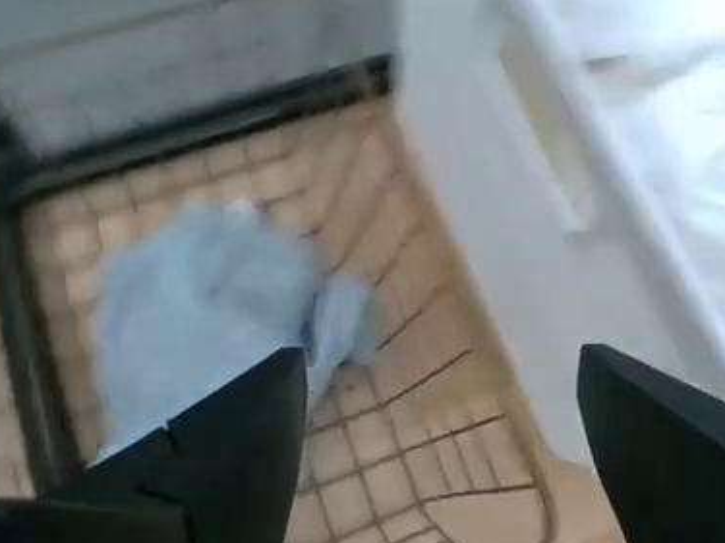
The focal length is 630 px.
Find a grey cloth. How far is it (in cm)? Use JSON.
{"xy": [217, 292], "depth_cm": 32.8}
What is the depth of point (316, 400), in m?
0.348
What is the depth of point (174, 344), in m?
0.316
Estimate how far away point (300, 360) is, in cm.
10.1
